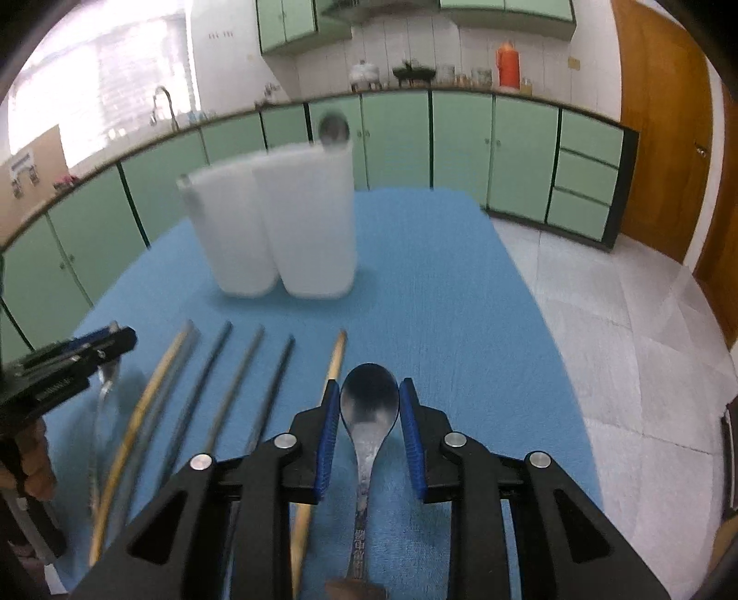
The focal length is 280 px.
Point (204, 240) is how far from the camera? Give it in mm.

Depth: 220 mm.

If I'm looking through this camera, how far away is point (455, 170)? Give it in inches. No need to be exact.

Somewhere near 58 in.

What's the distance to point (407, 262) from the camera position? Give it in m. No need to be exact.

0.28 m from the camera.

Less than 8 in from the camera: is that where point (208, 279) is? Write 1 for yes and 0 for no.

0

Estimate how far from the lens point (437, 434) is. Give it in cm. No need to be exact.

Approximately 8 cm.

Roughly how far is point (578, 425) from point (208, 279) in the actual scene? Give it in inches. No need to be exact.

I get 14 in.

